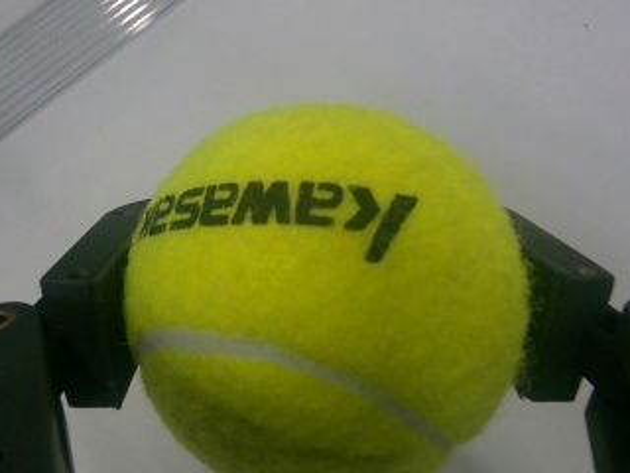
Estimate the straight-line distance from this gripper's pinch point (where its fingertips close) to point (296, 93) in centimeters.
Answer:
14.1

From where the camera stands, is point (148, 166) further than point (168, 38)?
No

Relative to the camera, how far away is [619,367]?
0.071 meters

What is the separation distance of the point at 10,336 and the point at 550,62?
239mm

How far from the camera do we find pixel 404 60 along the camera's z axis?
226 millimetres

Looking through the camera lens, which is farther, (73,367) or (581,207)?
(581,207)

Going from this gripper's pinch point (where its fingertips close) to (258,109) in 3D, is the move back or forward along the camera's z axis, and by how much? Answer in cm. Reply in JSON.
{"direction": "forward", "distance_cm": 11.4}

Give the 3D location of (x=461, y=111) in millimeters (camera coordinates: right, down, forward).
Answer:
(68, -59, 208)

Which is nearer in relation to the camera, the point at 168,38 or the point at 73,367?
the point at 73,367

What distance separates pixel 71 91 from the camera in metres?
0.255

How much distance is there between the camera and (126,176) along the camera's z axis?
0.220 m

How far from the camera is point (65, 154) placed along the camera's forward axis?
9.21 inches

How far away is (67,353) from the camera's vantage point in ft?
0.232

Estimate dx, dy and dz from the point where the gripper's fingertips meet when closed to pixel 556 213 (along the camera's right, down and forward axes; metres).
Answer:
(0.098, -0.016, 0.068)

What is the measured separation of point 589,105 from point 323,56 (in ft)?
0.420

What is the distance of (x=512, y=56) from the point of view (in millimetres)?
216

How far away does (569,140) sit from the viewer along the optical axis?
0.193 meters

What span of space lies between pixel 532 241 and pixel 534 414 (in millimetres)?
94

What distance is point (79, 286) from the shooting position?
0.220 feet

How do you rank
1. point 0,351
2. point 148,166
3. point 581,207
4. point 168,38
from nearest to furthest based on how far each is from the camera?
point 0,351 → point 581,207 → point 148,166 → point 168,38

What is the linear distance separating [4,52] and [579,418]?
38.2 cm

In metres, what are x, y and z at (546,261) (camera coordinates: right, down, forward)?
(0.041, 0.004, 0.080)

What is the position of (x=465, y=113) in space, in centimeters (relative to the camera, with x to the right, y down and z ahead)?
(7.0, -5.8, 20.7)

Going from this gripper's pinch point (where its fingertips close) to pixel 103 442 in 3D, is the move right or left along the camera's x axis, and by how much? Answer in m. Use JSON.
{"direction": "left", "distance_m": 0.083}

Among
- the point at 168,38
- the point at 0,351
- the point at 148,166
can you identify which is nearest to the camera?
the point at 0,351

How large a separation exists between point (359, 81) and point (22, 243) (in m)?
0.196

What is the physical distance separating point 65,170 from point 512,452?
246 mm
